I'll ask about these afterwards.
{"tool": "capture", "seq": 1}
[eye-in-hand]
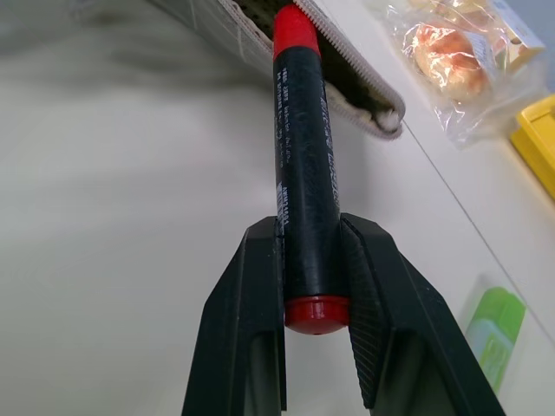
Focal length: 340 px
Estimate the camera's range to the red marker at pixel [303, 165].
98 mm.
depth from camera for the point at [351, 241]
81 mm.
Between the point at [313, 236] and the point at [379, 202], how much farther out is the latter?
146 mm.
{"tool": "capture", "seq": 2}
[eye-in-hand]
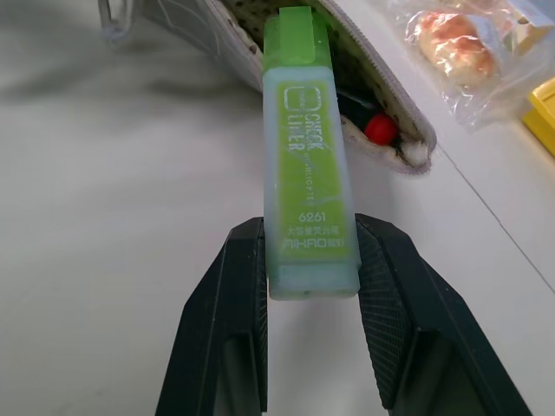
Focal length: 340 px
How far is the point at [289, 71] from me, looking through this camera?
109 mm.
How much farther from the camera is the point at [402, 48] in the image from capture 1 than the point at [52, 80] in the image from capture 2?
173 mm.
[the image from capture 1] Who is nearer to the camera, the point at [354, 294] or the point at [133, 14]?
The point at [354, 294].
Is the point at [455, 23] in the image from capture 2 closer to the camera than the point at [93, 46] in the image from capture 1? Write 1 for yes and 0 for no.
0
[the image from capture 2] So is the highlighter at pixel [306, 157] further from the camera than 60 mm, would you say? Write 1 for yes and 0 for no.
1
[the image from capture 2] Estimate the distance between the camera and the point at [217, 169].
185 mm.
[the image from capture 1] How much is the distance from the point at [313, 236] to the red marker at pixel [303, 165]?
23 mm.
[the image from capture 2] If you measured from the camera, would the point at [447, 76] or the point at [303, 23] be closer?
The point at [303, 23].
